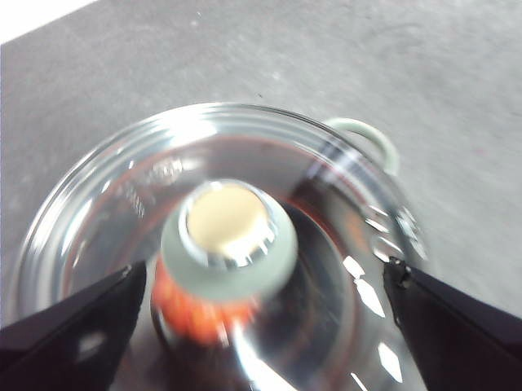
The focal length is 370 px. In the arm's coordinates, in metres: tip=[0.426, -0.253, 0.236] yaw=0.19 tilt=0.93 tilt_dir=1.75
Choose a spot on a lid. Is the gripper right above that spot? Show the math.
Lid: pixel (312, 203)
Spot straight below the gripper: (262, 366)
Offset right in the image ≈ 0.035 m
Offset up in the image ≈ 0.093 m
Image right, in the arm's axes = (cos(yaw), sin(yaw)) = (cos(0.19), sin(0.19)) = (0.982, 0.189)
Image up, in the arm's axes = (-sin(yaw), cos(yaw)) = (-0.189, 0.982)
Move = offset right × image right + offset up × image up = 0.035 × (0.982, 0.189) + 0.093 × (-0.189, 0.982) = (0.017, 0.098) m
Goal = tip + move = (0.426, -0.253) + (0.017, 0.098) = (0.443, -0.155) m
Length of the move = √(0.017² + 0.098²) = 0.099 m
Lined up (within 0.02 m)? 0.099 ≥ 0.02, so no
